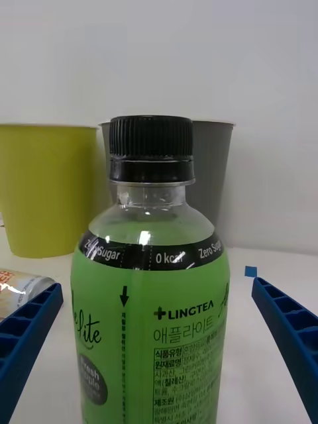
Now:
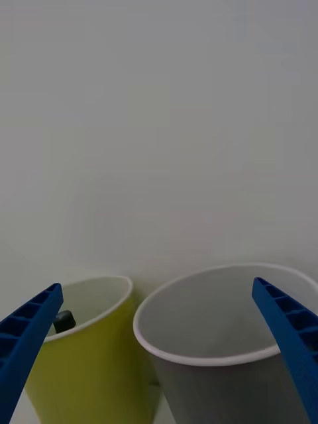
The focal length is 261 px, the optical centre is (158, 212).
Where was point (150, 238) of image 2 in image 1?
[123, 95]
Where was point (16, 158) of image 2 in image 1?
out of view
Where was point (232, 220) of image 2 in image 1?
[191, 89]
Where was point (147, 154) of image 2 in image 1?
[138, 15]
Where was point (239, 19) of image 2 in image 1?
out of view
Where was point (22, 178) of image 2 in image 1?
[16, 15]
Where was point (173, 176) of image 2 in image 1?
[155, 41]
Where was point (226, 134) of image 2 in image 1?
[205, 11]
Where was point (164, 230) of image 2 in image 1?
[137, 89]
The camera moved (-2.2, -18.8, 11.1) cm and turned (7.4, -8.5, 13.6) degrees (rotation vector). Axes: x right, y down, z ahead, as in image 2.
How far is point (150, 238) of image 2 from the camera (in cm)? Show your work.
Same point in image 1: (123, 95)
Lens distortion: small
With the camera's turn undone = (123, 95) rotated by (-7.4, 8.5, -13.6) degrees = (141, 141)
Disparity in y = 141 - 238 = -97 px
Pixels from centre = 141 - 212 = -71 px
Depth = (focal length * move down - pixels from centre * move ahead) / disparity = (261 * (-18.8) - (-71) * 11.1) / (-97) = (-4906.8 - (-788.1)) / (-97) = -4118.7 / (-97) = 42.5 cm
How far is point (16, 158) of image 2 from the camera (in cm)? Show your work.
Same point in image 1: out of view, so can't triangulate
Depth: about 47.1 cm
